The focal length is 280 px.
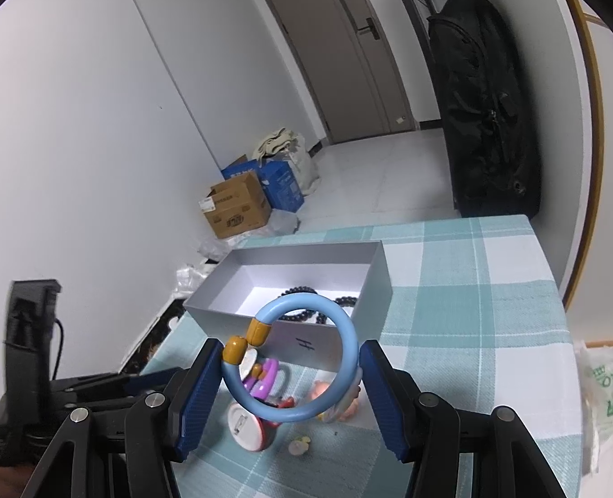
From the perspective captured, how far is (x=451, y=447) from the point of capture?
0.047 metres

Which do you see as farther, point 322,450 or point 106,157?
point 106,157

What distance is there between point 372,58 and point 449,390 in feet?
8.126

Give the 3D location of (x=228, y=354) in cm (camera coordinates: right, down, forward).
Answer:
(-3.1, 4.2, 10.3)

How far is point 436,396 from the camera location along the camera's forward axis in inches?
2.67

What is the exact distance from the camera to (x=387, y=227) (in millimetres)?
359

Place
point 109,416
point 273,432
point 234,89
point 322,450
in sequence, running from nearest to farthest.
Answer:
point 109,416 → point 322,450 → point 273,432 → point 234,89

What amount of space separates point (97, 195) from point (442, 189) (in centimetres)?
150.7

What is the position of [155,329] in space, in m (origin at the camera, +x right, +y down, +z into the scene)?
(-0.626, 0.327, 0.997)

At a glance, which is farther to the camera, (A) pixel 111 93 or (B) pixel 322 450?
(A) pixel 111 93

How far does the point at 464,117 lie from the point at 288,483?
0.501 meters

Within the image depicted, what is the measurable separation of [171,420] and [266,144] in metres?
1.568

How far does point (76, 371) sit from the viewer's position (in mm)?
679

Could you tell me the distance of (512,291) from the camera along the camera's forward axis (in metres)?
0.199

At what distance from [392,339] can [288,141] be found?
142.6cm

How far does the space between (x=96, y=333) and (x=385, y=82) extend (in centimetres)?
257.2

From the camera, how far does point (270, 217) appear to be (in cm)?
130.8

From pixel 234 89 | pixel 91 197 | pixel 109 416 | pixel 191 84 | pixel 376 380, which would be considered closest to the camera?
pixel 109 416

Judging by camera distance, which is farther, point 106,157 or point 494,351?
point 106,157

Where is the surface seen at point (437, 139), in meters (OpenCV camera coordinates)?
(0.999, -0.850, 1.829)

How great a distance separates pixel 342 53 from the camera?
1.945 m

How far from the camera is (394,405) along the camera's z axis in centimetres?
6.7

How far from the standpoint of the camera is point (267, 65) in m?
1.866
